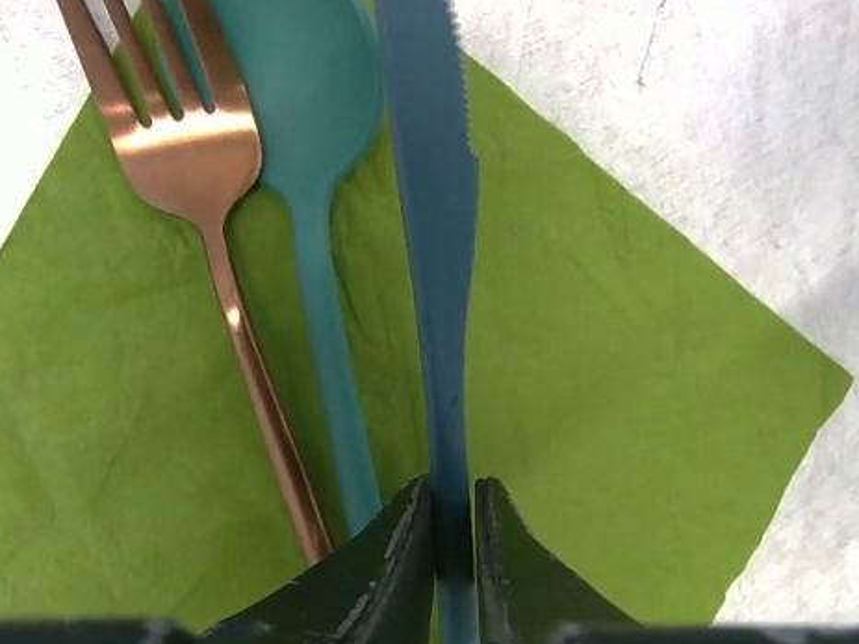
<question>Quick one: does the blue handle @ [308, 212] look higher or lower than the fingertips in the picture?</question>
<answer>higher</answer>
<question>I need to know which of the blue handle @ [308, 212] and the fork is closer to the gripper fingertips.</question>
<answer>the blue handle</answer>
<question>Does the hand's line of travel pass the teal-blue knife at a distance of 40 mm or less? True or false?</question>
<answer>false</answer>
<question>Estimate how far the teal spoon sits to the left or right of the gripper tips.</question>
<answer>30 mm left</answer>
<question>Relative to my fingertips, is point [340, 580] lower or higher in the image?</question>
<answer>lower</answer>
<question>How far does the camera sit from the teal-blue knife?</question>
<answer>about 94 mm</answer>
